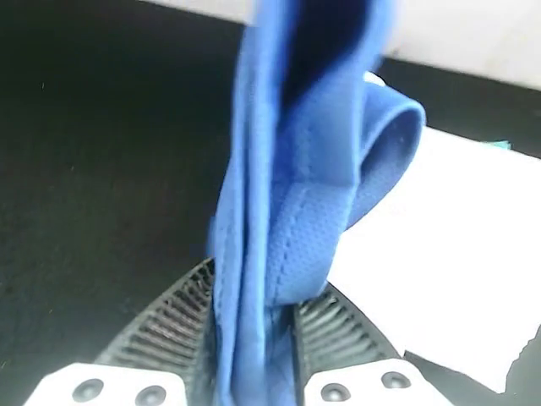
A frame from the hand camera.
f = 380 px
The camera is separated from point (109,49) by 33cm.
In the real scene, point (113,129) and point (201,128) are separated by 7cm, point to point.
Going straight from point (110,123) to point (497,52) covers 35cm.
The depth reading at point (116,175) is 31cm.
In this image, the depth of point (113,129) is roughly 32cm.
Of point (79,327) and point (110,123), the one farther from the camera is point (110,123).
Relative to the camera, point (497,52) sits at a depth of 35cm.
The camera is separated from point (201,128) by 33cm.
